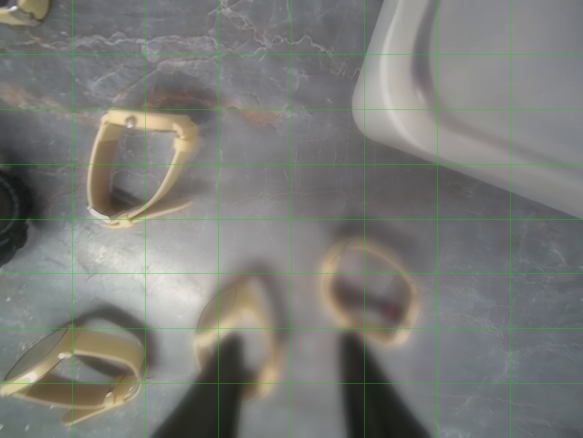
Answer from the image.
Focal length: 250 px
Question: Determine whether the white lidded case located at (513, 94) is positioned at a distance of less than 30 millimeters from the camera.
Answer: no

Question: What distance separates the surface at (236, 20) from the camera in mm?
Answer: Looks like 133 millimeters.

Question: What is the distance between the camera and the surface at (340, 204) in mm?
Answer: Roughly 158 millimeters from the viewpoint.

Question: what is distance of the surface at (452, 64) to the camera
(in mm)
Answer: Its depth is about 73 millimeters.

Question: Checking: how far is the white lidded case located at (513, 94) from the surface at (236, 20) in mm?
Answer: About 133 millimeters.

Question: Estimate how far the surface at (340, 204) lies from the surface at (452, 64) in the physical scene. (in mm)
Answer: I'd say 94 millimeters.

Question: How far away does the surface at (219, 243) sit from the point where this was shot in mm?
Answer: Roughly 159 millimeters.

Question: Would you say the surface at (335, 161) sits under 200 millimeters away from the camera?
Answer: yes

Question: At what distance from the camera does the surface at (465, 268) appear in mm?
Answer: Around 174 millimeters.

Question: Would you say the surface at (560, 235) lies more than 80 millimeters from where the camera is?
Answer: yes

